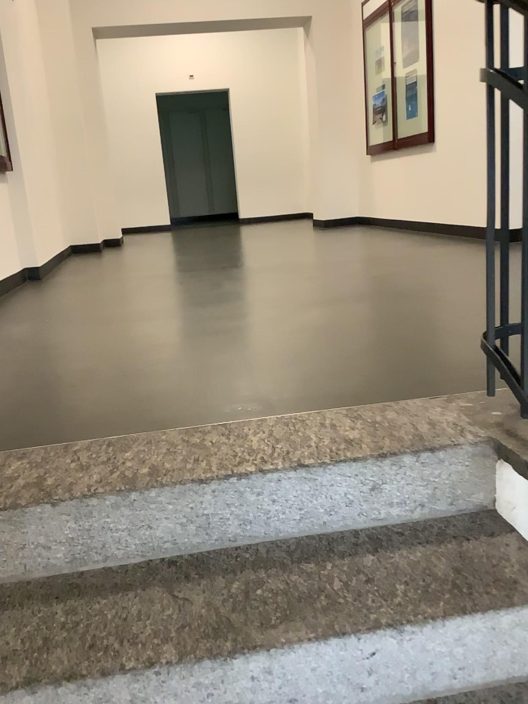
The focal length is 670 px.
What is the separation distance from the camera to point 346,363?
6.77 feet

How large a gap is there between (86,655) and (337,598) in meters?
0.43

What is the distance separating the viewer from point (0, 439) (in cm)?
163

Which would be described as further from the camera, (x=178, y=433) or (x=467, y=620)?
(x=178, y=433)

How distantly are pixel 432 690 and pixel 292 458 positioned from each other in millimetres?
490

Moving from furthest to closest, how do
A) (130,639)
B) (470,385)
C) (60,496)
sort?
(470,385)
(60,496)
(130,639)

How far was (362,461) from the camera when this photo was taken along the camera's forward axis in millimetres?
1389

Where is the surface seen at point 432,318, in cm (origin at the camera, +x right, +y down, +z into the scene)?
(65, -13, 259)

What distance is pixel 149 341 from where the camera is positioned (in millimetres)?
2600

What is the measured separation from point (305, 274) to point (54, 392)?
232cm

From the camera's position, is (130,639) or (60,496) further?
(60,496)

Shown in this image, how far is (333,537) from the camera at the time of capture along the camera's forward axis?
54.1 inches

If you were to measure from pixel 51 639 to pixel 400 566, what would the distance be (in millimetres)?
632

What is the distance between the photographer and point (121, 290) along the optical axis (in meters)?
4.05

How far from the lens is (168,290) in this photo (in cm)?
388

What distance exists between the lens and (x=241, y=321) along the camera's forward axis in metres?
2.85

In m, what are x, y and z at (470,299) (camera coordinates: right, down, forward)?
(0.88, -0.22, 2.87)

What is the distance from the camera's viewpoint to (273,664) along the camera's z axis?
3.62 ft

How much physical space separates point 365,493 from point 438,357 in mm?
794

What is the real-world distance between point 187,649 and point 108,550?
0.33m

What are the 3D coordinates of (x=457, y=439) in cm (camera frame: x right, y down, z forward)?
(42, 19, 144)

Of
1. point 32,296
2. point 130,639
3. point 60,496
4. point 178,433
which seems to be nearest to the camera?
point 130,639

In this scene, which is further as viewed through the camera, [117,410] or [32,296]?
[32,296]
